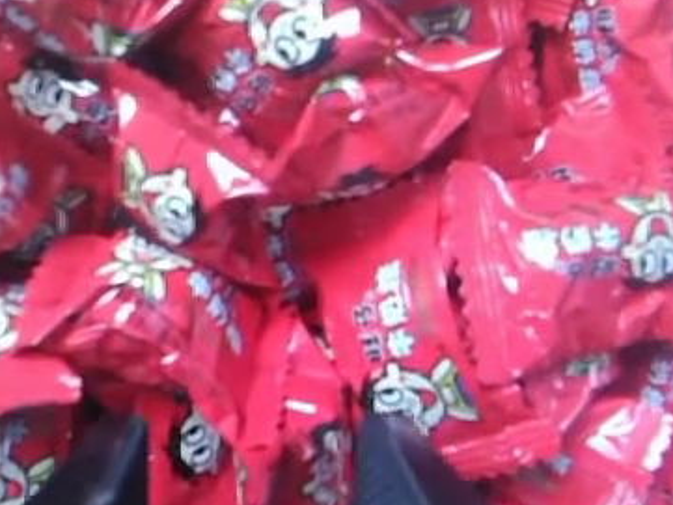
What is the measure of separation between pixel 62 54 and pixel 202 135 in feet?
0.079

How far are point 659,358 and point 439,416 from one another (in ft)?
0.151

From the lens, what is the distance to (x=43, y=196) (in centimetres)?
13.3

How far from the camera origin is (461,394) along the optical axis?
135mm

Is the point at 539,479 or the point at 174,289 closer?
the point at 174,289

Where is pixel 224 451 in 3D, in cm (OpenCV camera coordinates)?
(-1.8, 3.2, 14.9)

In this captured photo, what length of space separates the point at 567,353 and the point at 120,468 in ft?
0.242

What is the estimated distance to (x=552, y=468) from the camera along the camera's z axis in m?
0.151

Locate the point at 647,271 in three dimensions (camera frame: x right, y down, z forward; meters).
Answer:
(0.046, 0.003, 0.142)

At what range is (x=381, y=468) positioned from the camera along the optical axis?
10.1 cm

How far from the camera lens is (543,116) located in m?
0.159

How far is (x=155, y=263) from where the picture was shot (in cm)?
13.0

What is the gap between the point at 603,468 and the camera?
0.497 ft

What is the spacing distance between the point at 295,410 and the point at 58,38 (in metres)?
0.063

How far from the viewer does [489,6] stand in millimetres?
154

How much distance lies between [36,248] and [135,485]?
5.4 centimetres

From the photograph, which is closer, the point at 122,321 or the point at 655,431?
the point at 122,321

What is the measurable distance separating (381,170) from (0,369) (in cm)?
6.0

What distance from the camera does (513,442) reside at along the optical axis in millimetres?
139

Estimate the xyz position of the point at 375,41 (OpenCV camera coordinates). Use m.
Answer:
(0.005, -0.029, 0.127)
